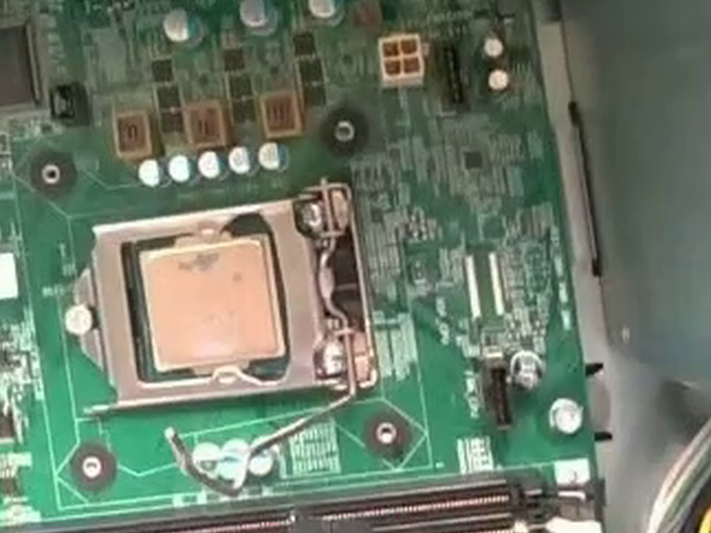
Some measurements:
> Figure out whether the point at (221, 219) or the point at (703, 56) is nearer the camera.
It looks like the point at (703, 56) is nearer.
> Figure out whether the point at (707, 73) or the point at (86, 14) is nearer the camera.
It looks like the point at (707, 73) is nearer.
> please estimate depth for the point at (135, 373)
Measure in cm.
The camera is 21 cm from the point at (135, 373).
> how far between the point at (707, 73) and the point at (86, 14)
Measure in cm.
approx 14 cm
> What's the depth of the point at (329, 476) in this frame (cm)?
22 cm.
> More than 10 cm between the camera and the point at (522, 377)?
yes
